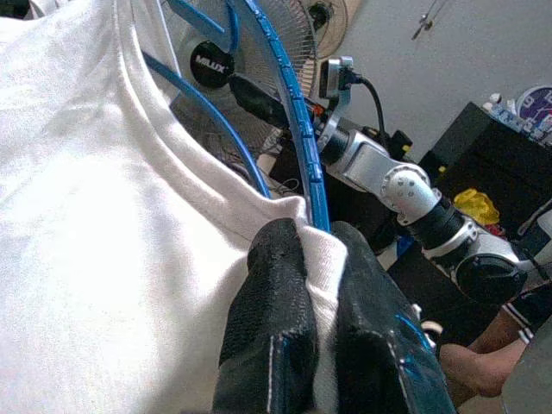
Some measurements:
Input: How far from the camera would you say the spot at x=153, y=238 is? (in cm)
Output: The spot at x=153, y=238 sits about 10.7 centimeters away.
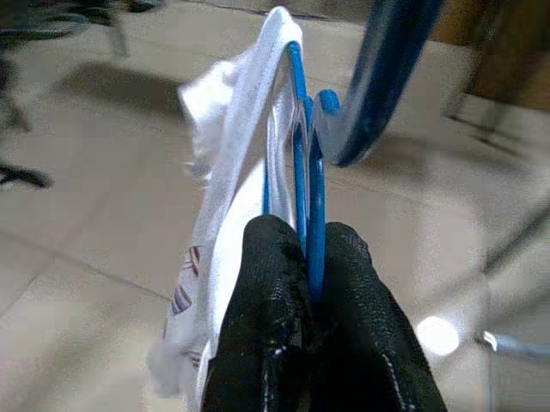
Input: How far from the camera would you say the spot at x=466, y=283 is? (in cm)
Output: The spot at x=466, y=283 sits about 82.6 centimeters away.
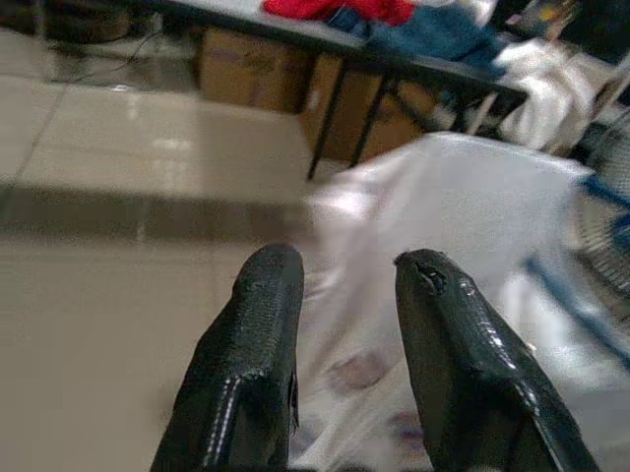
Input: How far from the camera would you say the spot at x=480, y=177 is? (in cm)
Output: The spot at x=480, y=177 sits about 30.9 centimeters away.
